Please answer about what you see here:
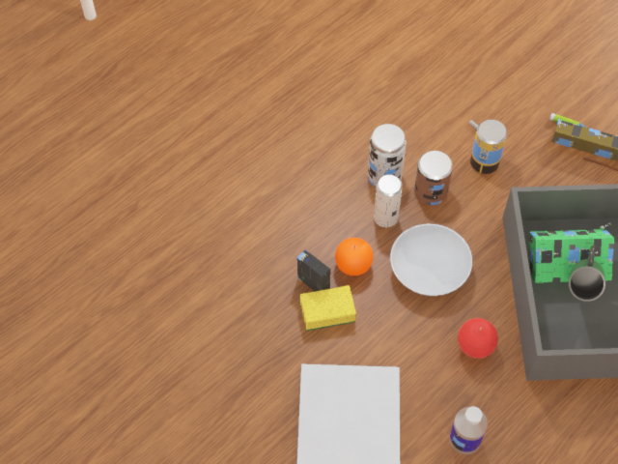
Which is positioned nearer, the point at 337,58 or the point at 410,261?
the point at 410,261

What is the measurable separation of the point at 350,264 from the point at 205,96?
58.7cm

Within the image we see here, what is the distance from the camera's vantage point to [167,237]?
225.2 cm

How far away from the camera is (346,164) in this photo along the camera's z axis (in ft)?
7.694

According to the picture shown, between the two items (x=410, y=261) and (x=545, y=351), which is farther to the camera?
(x=410, y=261)

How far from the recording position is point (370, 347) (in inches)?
83.34

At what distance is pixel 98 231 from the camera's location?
2.261 metres

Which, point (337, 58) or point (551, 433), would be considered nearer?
point (551, 433)

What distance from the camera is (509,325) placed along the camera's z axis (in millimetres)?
2140

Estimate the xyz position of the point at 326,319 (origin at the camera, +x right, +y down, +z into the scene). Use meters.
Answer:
(0.036, 0.176, 2.108)

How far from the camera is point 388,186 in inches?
84.86

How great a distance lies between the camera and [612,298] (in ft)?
7.108

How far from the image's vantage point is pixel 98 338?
6.990 feet

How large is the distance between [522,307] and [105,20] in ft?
4.068

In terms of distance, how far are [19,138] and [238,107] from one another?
505 mm

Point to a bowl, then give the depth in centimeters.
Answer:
[431,259], 221.5 centimeters

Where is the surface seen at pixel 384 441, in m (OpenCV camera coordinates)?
(0.145, 0.399, 1.993)

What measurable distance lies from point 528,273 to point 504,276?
5.30 inches
